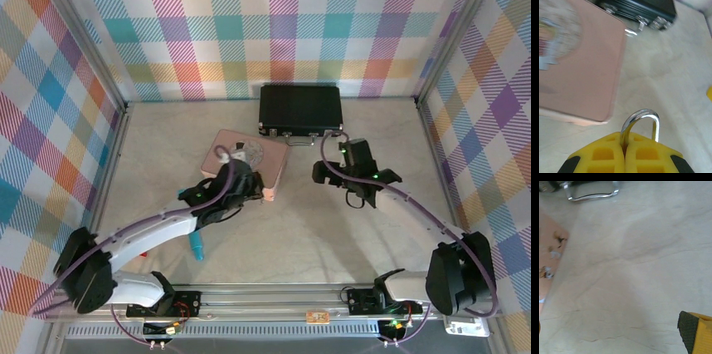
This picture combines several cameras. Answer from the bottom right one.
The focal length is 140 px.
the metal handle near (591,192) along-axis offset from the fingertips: 24.7 centimeters
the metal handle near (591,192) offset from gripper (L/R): 3.5 centimeters left
